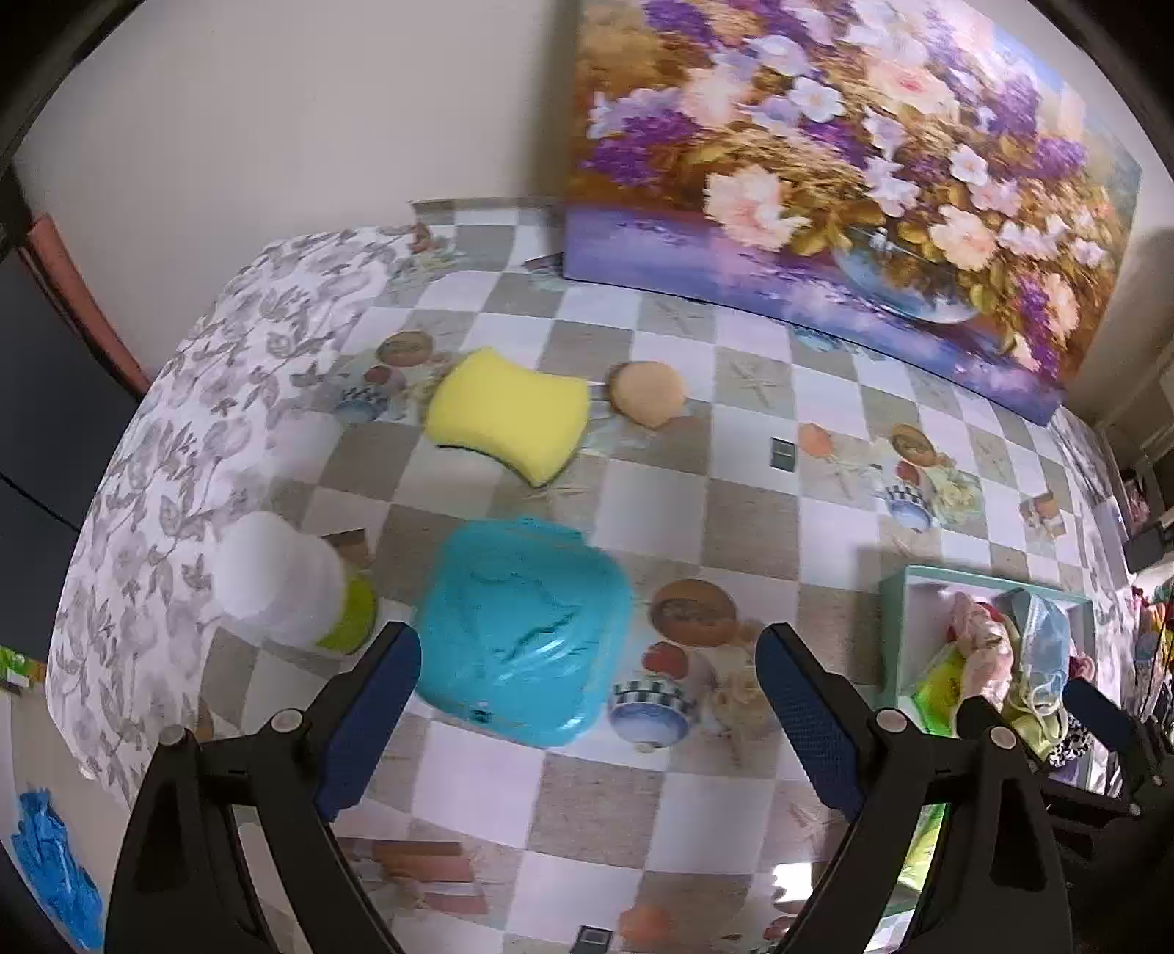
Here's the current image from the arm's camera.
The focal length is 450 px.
Question: Planning a pinch grasp on the peach puff at x=648, y=393: how wide is it (cm)? Roughly is fine. Answer in JSON.
Answer: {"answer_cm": 5}

Question: What's the depth to the turquoise box at x=525, y=632 (cm)? Roughly is fine. Answer in JSON.
Answer: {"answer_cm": 16}

Question: Is the white-capped bottle at x=283, y=584 farther from the camera than the peach puff at x=648, y=393, or is it the other way around? Answer in JSON.
Answer: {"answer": "peach puff"}

Question: How far does the white-capped bottle at x=283, y=584 sit from the yellow sponge at x=511, y=415 (cm)? Roughly is fine. Answer in JSON.
Answer: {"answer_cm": 17}

